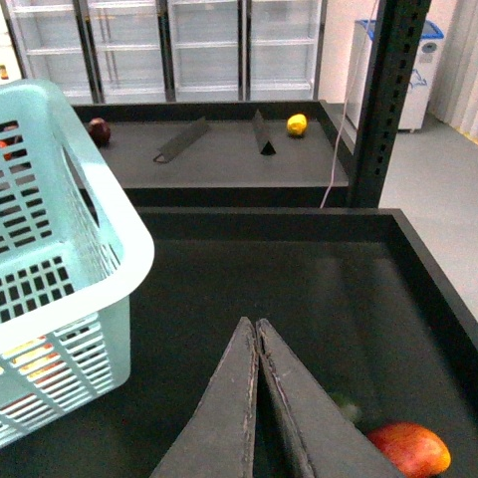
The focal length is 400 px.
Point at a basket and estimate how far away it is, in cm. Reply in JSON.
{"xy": [117, 214], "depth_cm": 24.3}
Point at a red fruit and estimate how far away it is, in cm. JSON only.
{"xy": [410, 448], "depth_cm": 41.5}
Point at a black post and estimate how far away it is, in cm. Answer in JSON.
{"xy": [390, 100], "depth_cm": 70.9}
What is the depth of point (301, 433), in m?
0.06
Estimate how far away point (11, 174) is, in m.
0.40
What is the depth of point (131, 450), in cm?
47.8
